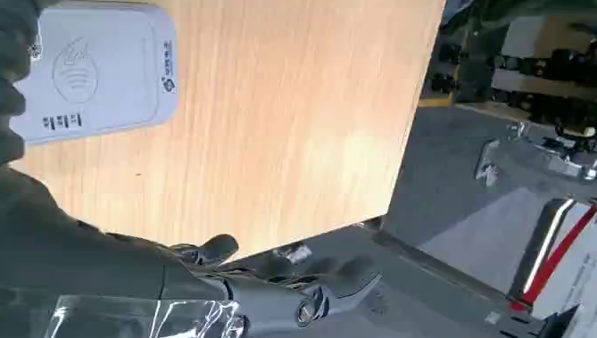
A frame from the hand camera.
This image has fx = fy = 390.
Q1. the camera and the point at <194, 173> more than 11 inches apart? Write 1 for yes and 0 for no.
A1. 1

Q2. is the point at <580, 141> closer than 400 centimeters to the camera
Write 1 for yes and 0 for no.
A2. 1

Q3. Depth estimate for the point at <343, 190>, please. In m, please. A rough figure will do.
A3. Around 0.55 meters.

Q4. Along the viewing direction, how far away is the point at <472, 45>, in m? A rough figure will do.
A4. Roughly 2.03 meters.

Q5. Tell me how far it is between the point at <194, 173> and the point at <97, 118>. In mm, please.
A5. approx 112 millimeters

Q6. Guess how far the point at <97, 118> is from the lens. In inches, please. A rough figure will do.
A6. Around 10 inches.

